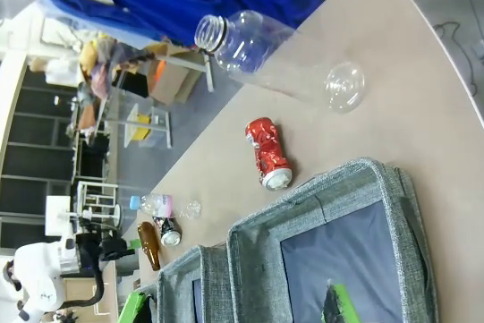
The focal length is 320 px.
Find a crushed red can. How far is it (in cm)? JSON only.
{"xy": [273, 165], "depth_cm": 50.1}
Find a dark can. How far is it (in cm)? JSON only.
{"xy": [171, 236], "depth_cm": 89.9}
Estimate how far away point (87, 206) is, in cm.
468.0
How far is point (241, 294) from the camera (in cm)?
49.0
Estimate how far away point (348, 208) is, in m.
0.405
